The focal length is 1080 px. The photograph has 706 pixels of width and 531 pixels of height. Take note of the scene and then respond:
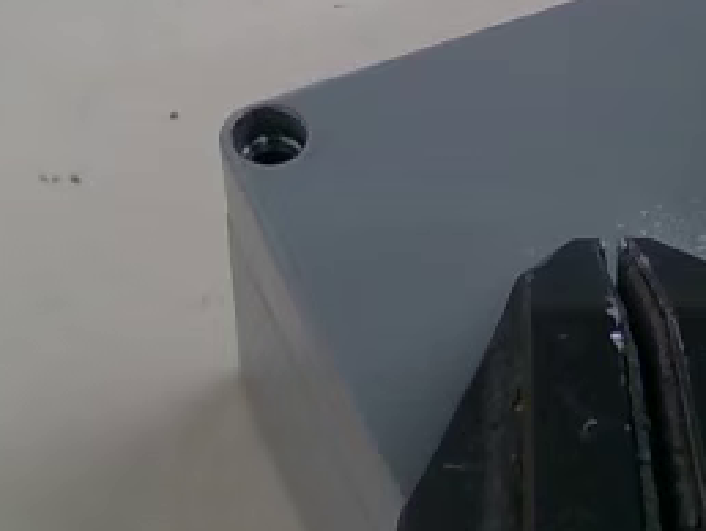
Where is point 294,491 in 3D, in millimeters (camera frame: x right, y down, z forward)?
(-7, 28, 141)

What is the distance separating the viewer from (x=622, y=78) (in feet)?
0.385

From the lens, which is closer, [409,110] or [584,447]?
[584,447]

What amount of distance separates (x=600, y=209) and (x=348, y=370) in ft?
0.102

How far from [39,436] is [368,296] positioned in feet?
0.221

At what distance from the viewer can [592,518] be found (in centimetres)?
6.3

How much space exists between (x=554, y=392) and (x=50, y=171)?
119 mm

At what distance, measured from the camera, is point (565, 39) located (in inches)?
4.73

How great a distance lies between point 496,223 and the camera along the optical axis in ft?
0.350

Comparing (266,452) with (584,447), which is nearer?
(584,447)

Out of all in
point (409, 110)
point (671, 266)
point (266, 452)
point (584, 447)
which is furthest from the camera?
point (266, 452)

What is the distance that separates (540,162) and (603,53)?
18mm

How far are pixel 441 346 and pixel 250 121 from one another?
32 mm

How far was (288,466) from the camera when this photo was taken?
0.453 feet

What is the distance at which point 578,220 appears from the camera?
0.107 m

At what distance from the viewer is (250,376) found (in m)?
0.145

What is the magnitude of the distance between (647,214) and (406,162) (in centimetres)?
2.5

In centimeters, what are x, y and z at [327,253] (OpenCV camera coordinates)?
(-0.2, -0.1, 10.5)

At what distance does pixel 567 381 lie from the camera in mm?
73

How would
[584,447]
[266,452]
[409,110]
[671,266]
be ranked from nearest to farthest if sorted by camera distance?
[584,447] → [671,266] → [409,110] → [266,452]

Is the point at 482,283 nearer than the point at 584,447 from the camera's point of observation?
No

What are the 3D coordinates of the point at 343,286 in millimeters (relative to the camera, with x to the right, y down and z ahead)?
(-1, 2, 103)

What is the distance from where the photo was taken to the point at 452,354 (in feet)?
0.322
